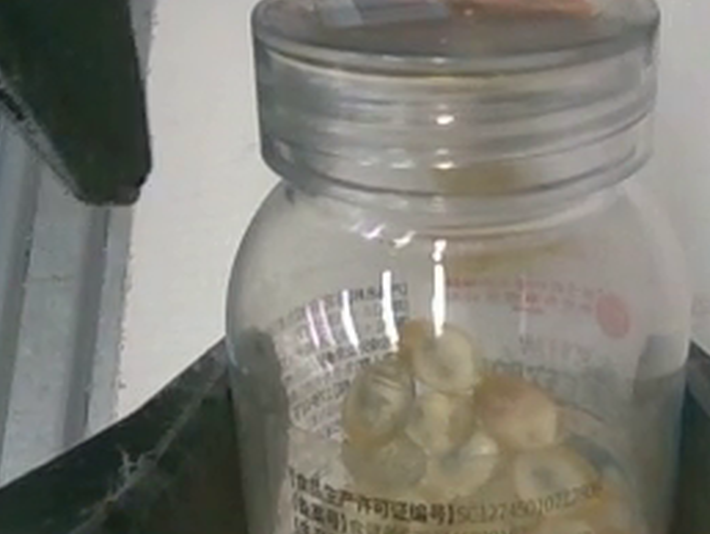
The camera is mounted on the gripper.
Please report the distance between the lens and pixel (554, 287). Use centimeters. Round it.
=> 10
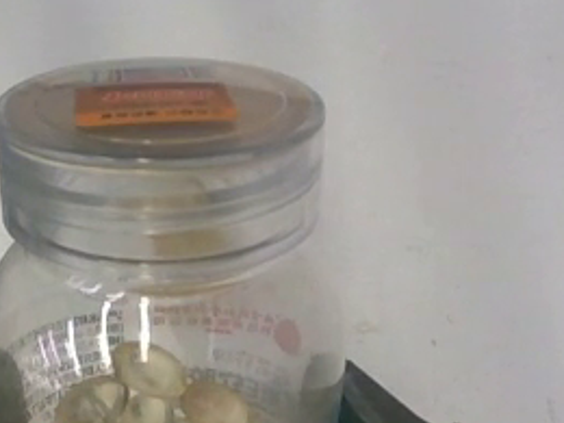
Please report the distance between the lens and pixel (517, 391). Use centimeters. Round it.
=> 34
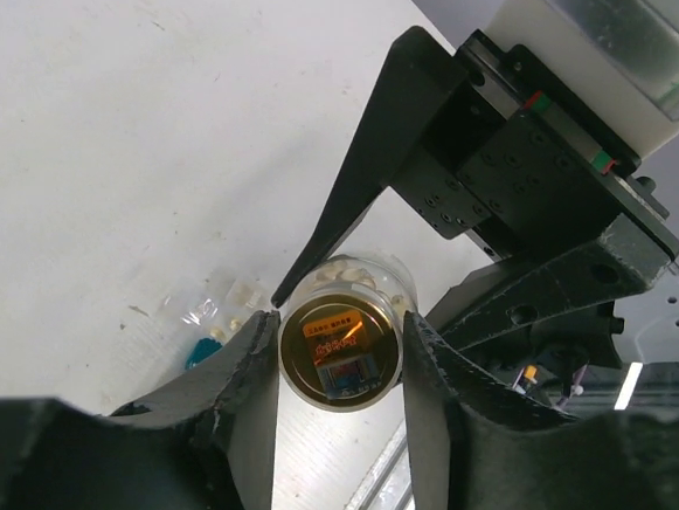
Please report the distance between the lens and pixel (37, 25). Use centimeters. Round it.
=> 38
